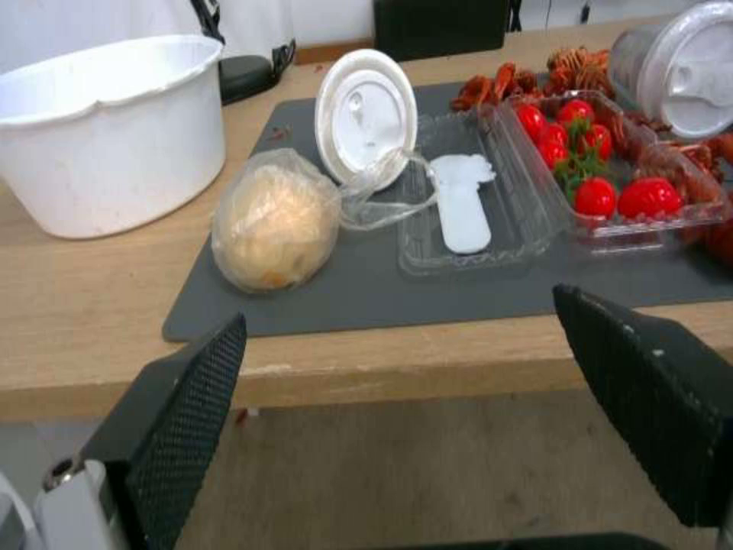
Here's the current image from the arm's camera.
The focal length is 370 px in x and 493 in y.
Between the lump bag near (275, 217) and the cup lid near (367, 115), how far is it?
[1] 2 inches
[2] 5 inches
2
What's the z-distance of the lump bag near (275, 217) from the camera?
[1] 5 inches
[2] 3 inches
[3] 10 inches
3
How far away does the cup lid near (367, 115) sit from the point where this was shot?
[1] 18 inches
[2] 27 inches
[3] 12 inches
3
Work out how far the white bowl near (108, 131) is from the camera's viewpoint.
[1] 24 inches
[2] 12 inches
2
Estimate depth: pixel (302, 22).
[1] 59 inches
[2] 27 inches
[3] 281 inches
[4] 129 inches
2
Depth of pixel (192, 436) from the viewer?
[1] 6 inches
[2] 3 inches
2
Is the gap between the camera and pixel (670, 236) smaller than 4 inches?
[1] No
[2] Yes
1
